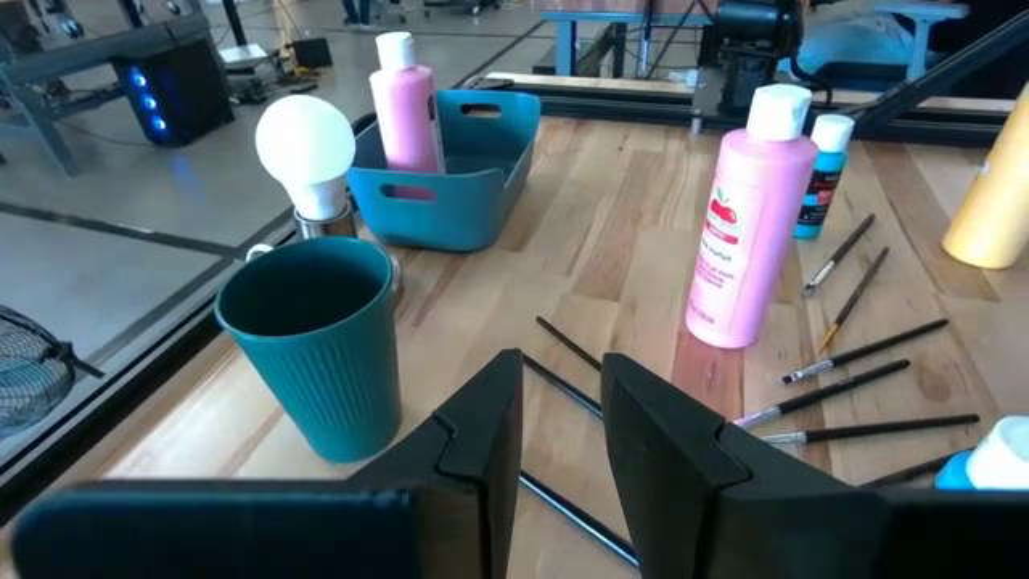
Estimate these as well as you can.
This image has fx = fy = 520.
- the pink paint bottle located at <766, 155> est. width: 4.7 cm
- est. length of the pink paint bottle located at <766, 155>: 16.3 cm
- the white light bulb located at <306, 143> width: 5.4 cm
